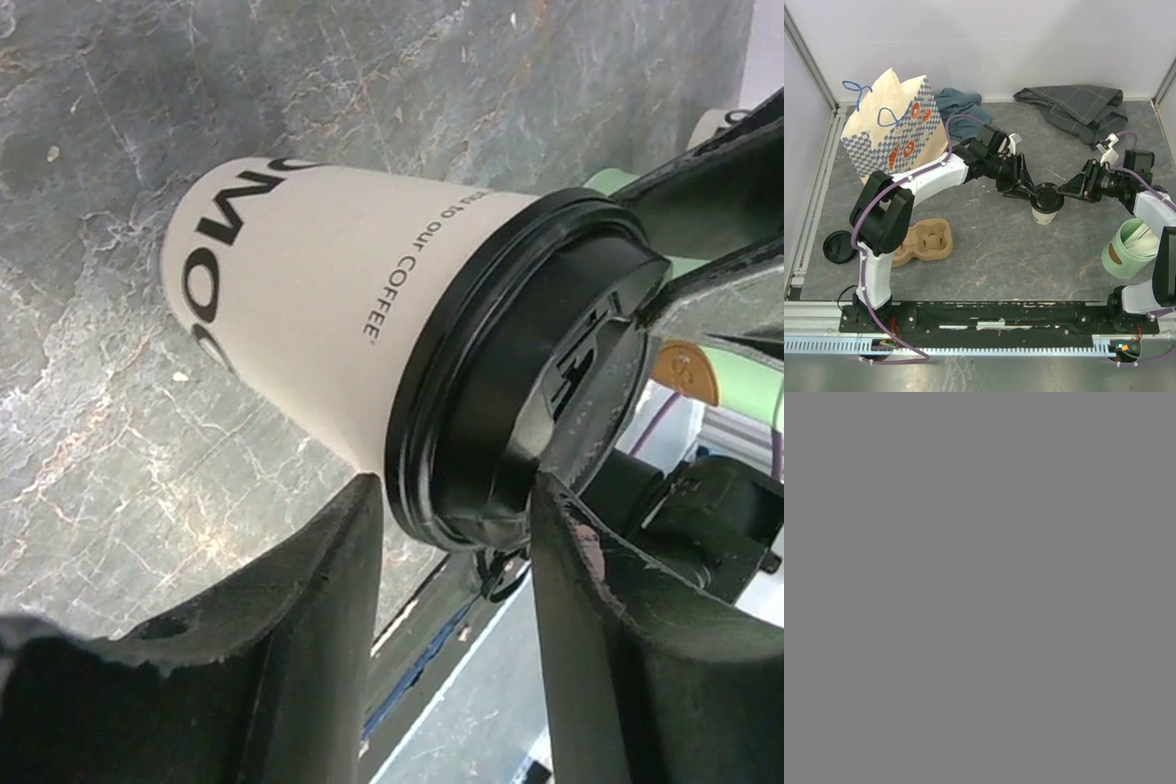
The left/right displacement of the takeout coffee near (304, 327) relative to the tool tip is 3.3 cm left.
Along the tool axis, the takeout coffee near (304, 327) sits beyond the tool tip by 3.0 cm.
